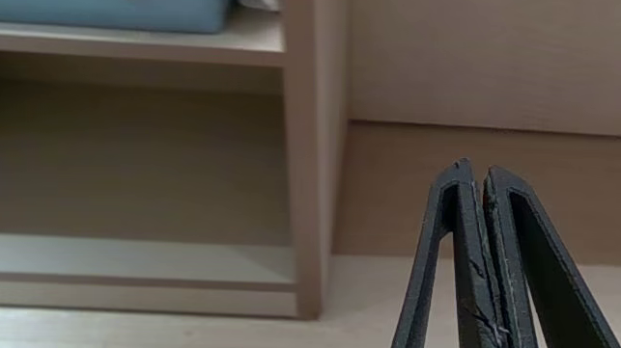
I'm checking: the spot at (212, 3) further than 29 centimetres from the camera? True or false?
True

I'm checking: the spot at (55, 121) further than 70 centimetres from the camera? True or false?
True

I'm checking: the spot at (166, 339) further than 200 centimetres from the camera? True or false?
False

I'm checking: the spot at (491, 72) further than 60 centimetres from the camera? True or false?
True

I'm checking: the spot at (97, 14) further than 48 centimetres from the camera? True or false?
True

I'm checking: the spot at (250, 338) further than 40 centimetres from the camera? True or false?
True

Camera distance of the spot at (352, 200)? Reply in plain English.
The depth of the spot at (352, 200) is 110.5 centimetres.

